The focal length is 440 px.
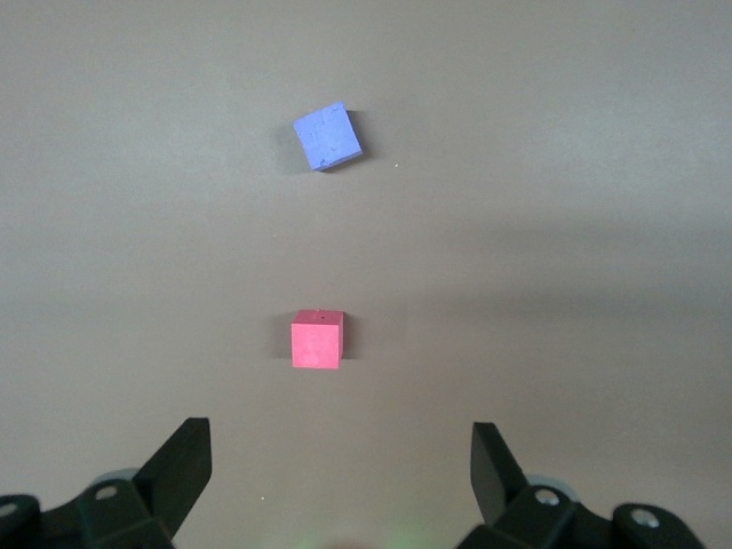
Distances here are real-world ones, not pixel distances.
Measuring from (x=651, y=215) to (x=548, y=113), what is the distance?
190 millimetres

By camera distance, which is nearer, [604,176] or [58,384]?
[604,176]

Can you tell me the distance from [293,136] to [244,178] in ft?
0.276

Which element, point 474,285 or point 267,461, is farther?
point 267,461

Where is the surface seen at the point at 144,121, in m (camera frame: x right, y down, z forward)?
(-0.286, -0.201, 0.560)

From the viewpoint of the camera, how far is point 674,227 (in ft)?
1.880

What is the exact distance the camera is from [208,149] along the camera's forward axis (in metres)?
0.566

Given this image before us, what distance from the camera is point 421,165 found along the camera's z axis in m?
0.564

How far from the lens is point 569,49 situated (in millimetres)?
531

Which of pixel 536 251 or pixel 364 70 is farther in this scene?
pixel 536 251

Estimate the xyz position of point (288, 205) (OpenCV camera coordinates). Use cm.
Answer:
(-10.5, -9.7, 57.9)

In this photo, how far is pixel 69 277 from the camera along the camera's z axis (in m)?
0.606

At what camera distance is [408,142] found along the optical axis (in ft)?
1.832

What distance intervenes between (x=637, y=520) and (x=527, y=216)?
1.704ft

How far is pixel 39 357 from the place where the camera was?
0.632 metres

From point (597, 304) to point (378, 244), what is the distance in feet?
1.013

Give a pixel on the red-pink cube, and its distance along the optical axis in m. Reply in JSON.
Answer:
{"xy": [318, 340], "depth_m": 0.555}

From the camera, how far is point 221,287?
0.604 meters
